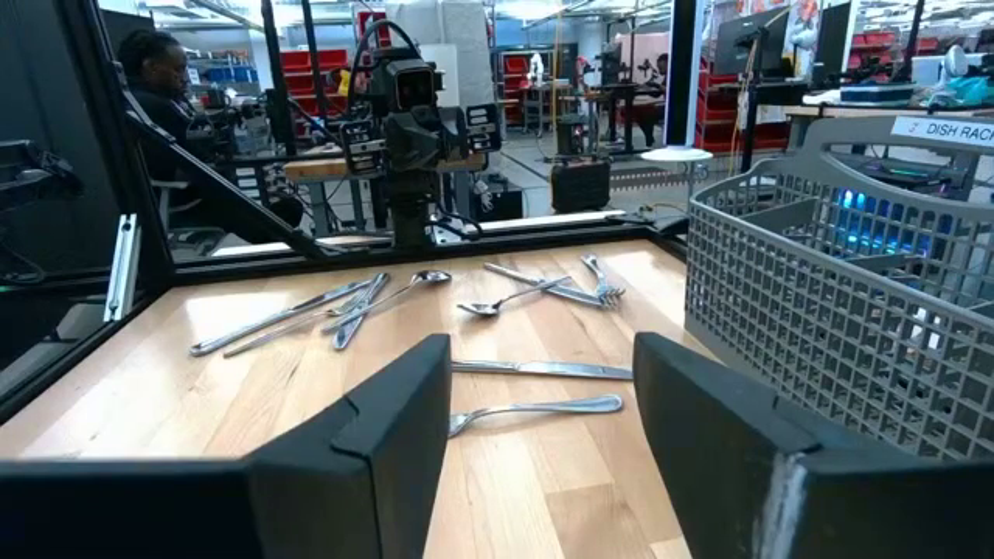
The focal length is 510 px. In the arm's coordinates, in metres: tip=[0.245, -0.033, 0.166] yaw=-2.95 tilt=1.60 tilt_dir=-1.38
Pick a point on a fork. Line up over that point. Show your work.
Fork: pixel (609, 402)
Spot straight below the gripper: below the picture
Gap right in the picture: about 0.070 m
Gap up in the picture: about 0.240 m
Picture right, in the arm's axes = (cos(yaw), sin(yaw)) = (cos(-2.95), sin(-2.95)) = (-0.982, -0.190)
Picture up, in the arm's axes = (-sin(yaw), cos(yaw)) = (0.190, -0.982)
Move = gap right * picture right + gap up * picture up = 0.070 * (-0.982, -0.190) + 0.240 * (0.190, -0.982) = (-0.023, -0.249) m
Goal = tip + move = (0.245, -0.033) + (-0.023, -0.249) = (0.222, -0.282) m
Length of the move = sqrt((-0.023)^2 + (-0.249)^2) = 0.250 m
Lined up before moving (within 0.02 m)? 0.250 >= 0.02, so no
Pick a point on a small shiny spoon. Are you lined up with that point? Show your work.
Small shiny spoon: pixel (482, 309)
Spot straight below the gripper: below the picture
Gap right in the picture: about -0.033 m
Gap up in the picture: about 0.418 m
Picture right, in the arm's axes = (cos(yaw), sin(yaw)) = (cos(-2.95), sin(-2.95)) = (-0.982, -0.190)
Picture up, in the arm's axes = (-sin(yaw), cos(yaw)) = (0.190, -0.982)
Move = gap right * picture right + gap up * picture up = -0.033 * (-0.982, -0.190) + 0.418 * (0.190, -0.982) = (0.112, -0.404) m
Goal = tip + move = (0.245, -0.033) + (0.112, -0.404) = (0.357, -0.437) m
Length of the move = sqrt(0.112^2 + (-0.404)^2) = 0.419 m
Lined up (within 0.02 m)? 0.419 >= 0.02, so no
